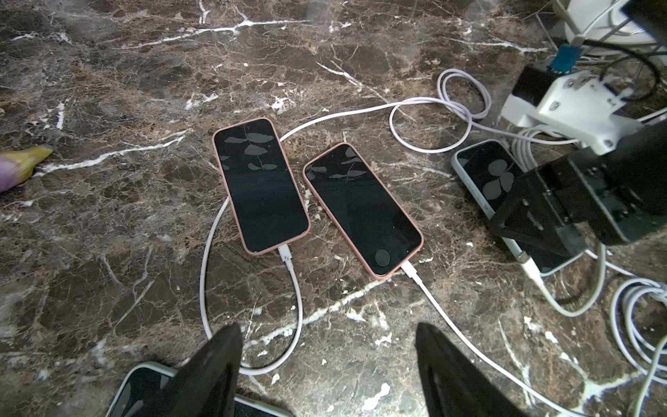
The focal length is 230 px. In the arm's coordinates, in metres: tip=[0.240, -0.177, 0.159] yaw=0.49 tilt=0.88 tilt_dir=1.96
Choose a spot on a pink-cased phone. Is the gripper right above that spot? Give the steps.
Pink-cased phone: at (341, 144)
Where the gripper would land: (310, 320)
Offset right in the picture: about 0.034 m
Offset up in the picture: about 0.188 m
Picture right, in the arm's axes = (cos(yaw), sin(yaw)) = (cos(0.49), sin(0.49)) = (0.882, 0.471)
Picture up, in the arm's axes = (-sin(yaw), cos(yaw)) = (-0.471, 0.882)
Move = offset right * picture right + offset up * picture up = 0.034 * (0.882, 0.471) + 0.188 * (-0.471, 0.882) = (-0.059, 0.182) m
Goal = tip + move = (0.240, -0.177) + (-0.059, 0.182) = (0.181, 0.005) m
Distance to move = sqrt((-0.059)^2 + 0.182^2) = 0.191 m
Lined up (within 0.02 m)? 0.191 >= 0.02, so no
